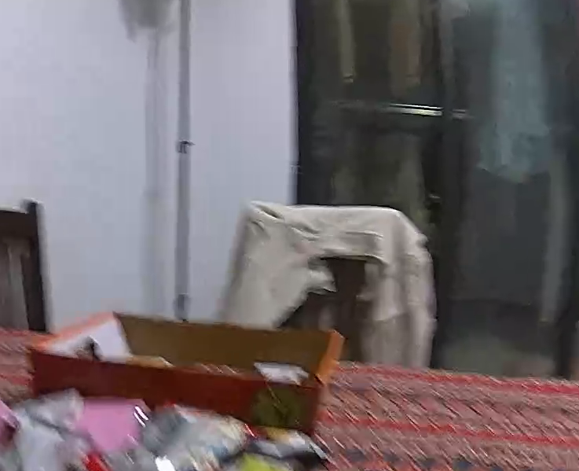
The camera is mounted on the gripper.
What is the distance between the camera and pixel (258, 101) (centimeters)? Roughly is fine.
215
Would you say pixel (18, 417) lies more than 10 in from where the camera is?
Yes.
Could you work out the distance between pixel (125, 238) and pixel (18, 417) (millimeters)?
1567
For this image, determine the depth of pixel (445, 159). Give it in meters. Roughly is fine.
2.20
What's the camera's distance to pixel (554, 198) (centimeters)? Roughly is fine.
225
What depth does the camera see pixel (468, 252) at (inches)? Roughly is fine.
90
